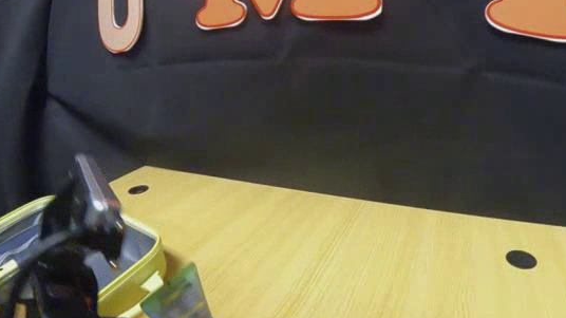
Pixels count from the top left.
Distance of the point at <275, 217> from the lens? (Unit: cm) No need to be exact.
Answer: It's roughly 62 cm from the lens.
distance from the point at <83, 137> to the point at <538, 69>? (Unit: cm) No need to be exact.
Answer: 123 cm
Can you see whether the point at <83, 137> or the point at <134, 127> is farther from the camera?
Answer: The point at <83, 137> is the more distant one.
Camera-to-point at <538, 69> range? (Unit: cm) No need to be exact.
Answer: It's 38 cm away.
